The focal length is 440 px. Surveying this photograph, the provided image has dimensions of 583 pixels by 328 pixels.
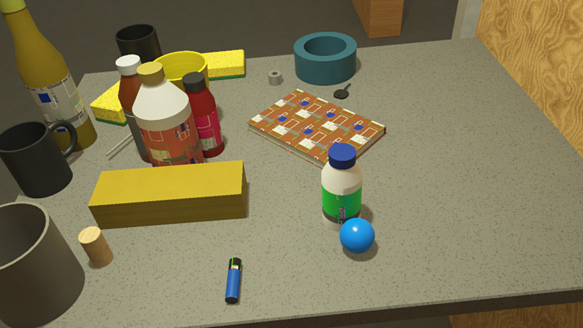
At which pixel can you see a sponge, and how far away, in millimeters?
(226, 65), 800 millimeters

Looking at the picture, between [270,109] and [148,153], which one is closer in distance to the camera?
[148,153]

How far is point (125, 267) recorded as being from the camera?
1.679ft

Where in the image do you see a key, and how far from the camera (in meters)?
[341,93], 0.749 meters

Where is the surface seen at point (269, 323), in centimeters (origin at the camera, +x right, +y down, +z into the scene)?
(-2.3, 16.3, 45.6)

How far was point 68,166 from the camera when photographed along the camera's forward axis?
63.0cm

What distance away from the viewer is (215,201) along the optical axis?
535mm

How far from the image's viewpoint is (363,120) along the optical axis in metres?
0.672

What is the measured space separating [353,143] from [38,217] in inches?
15.77

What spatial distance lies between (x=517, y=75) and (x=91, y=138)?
69.8 cm

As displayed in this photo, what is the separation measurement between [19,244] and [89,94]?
38.5cm

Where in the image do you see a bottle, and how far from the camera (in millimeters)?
(47,77), 600 millimeters

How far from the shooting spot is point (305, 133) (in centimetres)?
65.6

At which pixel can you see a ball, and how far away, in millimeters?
(356, 235), 480 millimeters

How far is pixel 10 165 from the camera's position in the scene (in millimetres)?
571

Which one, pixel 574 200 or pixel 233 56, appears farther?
pixel 233 56

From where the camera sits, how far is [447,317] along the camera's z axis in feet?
3.953

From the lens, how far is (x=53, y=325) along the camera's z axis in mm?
462

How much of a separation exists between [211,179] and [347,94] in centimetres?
30.7

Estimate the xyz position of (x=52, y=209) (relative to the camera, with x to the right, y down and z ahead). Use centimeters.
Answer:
(-31.8, 6.0, 59.1)
